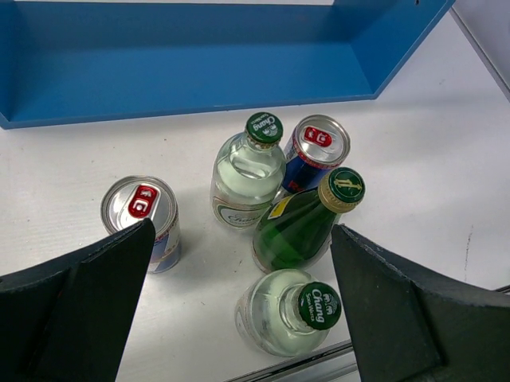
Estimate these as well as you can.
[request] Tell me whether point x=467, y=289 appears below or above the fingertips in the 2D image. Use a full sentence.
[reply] Point x=467, y=289 appears below the fingertips in the 2D image.
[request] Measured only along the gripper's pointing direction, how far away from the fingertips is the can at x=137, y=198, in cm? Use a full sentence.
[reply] The remaining forward travel before the fingers are even with the can at x=137, y=198 is 5.5 centimetres.
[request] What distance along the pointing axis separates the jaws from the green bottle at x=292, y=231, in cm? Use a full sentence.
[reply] The approach depth from the fingertips to the green bottle at x=292, y=231 is about 5.5 centimetres.
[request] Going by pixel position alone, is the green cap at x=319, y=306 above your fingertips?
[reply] No.
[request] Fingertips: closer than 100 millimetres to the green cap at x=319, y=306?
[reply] yes
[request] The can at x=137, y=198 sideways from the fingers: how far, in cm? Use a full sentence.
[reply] The TCP must translate sideways to align with the can at x=137, y=198, by 7.7 centimetres to the left.
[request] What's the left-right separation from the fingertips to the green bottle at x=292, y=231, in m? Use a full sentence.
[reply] Measured sideways from the fingers, the position of the green bottle at x=292, y=231 is 0.036 metres to the right.
